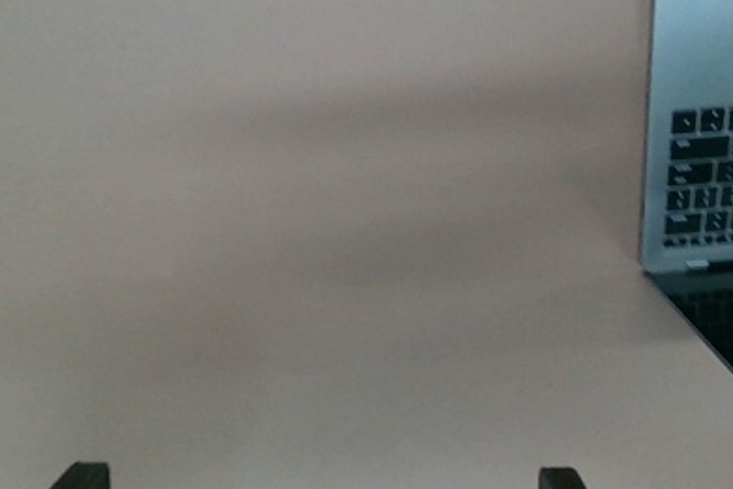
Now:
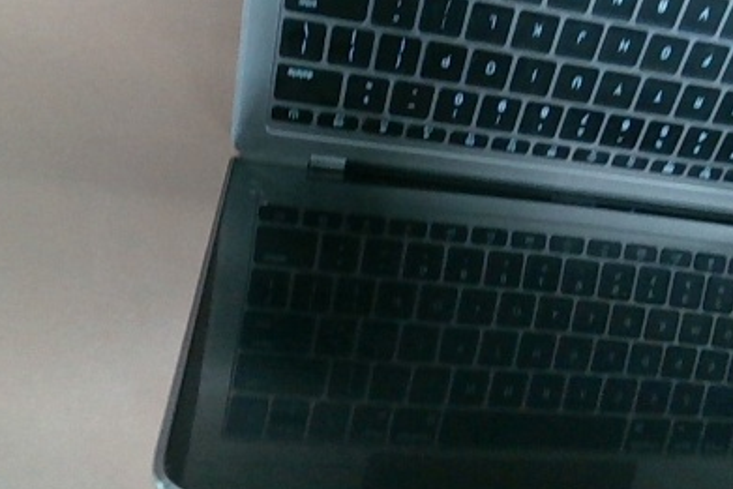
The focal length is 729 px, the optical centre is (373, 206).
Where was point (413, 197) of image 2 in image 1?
out of view
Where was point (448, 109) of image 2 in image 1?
out of view
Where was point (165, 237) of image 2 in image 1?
[601, 331]
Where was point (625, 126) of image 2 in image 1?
out of view
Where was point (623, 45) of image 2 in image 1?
out of view
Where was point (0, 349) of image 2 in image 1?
[501, 425]
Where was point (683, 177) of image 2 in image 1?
out of view
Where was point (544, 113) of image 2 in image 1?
out of view
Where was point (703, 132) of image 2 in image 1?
out of view
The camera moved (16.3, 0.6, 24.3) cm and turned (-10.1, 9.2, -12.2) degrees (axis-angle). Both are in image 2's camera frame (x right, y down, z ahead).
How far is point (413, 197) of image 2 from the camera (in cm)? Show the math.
Same point in image 1: out of view, so can't triangulate
Estimated depth ≈ 30.8 cm
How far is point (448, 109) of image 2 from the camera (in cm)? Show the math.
Same point in image 1: out of view, so can't triangulate
Estimated depth ≈ 30.4 cm
